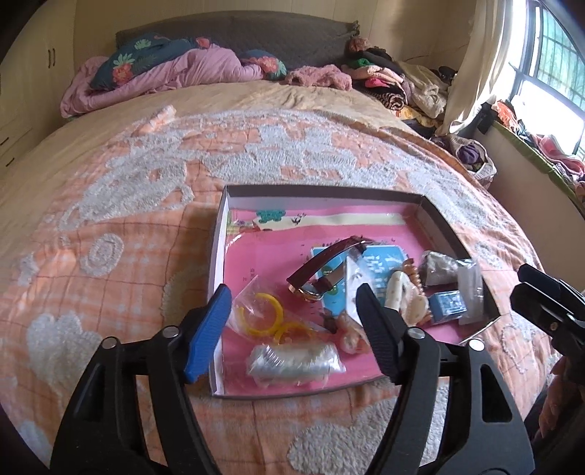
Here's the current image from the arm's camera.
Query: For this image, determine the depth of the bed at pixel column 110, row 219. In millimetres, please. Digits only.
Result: 226
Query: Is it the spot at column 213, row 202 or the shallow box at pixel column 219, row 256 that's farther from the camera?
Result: spot at column 213, row 202
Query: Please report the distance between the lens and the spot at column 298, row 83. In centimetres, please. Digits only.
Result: 108.6
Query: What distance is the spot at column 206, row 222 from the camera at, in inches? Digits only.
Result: 10.2
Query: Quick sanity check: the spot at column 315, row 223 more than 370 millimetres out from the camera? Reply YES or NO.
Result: NO
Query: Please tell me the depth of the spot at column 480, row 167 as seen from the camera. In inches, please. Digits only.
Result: 41.2
